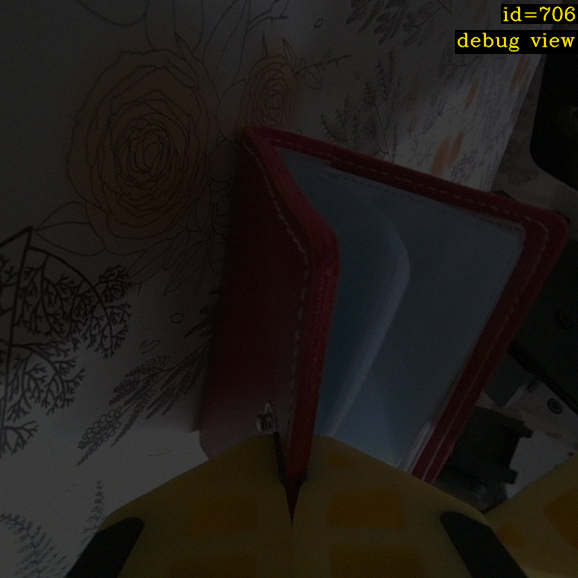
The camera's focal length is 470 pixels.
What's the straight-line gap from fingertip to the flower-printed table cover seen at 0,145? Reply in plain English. roughly 7.5 centimeters
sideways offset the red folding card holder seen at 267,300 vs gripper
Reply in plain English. It's 0.5 centimeters to the left.
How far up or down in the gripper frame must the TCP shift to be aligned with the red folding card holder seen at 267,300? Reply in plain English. Roughly 2.8 centimeters up.
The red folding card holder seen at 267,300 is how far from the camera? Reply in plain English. 9.5 centimeters, roughly.
